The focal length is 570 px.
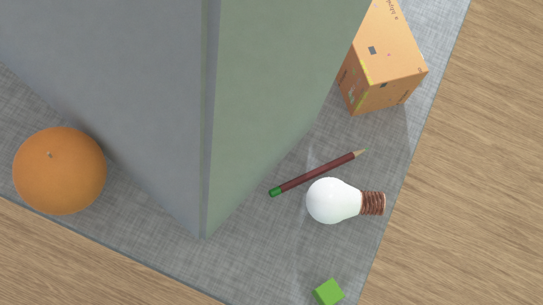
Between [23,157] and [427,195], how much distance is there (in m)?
1.30

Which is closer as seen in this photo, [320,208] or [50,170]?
[50,170]

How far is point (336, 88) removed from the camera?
0.65 m

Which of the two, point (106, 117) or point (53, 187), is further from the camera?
point (53, 187)

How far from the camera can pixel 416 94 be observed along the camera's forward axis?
26.15 inches

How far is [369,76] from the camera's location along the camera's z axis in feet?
1.89

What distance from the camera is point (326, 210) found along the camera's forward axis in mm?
558

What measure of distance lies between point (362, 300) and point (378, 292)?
50 millimetres

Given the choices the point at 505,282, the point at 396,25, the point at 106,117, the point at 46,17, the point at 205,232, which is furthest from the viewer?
the point at 505,282

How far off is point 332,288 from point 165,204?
18.2 centimetres

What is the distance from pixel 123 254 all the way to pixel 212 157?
278 mm

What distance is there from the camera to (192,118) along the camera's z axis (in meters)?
0.30

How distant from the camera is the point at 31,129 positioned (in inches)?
23.34

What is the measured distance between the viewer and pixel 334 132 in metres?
0.63

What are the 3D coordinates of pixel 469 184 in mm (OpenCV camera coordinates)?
(571, 94, 1643)

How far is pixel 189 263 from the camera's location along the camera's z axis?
56.4 cm

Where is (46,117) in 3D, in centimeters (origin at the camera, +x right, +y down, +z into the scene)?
(-23.6, -3.7, 60.0)
